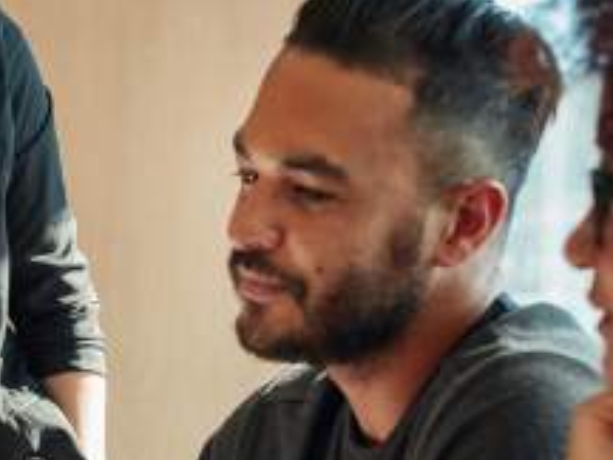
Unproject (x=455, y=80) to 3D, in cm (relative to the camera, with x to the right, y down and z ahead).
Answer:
(11, -11, 154)

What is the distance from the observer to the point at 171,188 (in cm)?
357

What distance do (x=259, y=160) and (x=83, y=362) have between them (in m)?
0.70

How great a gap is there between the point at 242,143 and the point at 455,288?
0.64 ft

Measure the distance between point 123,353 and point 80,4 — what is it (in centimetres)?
61

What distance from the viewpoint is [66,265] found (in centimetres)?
218

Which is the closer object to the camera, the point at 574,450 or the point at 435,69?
the point at 574,450

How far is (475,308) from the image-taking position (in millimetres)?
1572

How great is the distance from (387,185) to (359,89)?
0.24 feet

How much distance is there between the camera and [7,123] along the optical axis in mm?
2117

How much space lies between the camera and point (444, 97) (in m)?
1.54

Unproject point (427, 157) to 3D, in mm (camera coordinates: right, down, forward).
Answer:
(88, -53, 1534)

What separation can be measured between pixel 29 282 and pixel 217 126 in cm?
148

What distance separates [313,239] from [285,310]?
57 millimetres

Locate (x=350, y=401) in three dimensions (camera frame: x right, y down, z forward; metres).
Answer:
(0.03, 0.13, 1.62)

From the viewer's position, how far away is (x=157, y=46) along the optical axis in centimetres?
358

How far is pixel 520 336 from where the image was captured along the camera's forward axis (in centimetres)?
150

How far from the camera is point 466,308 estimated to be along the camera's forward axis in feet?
5.14

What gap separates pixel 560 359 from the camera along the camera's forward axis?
1.46 m
